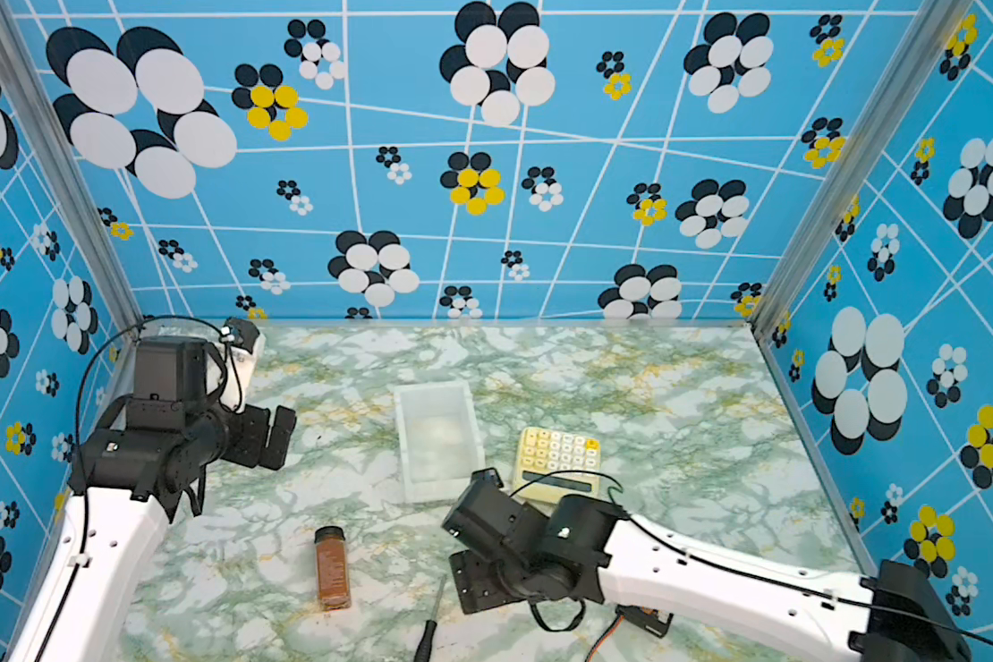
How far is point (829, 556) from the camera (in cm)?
93.2
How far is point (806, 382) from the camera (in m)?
1.136
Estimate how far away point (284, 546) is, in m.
0.952
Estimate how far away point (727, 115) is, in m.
0.958
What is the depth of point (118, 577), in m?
0.466
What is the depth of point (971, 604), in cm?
81.0
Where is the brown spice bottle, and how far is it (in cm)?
(332, 549), 91.0 cm
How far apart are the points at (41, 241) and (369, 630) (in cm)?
74.3
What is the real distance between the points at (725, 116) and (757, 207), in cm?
18.9
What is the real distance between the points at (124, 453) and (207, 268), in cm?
71.6
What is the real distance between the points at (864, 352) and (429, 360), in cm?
67.6
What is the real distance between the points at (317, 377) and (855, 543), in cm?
88.5
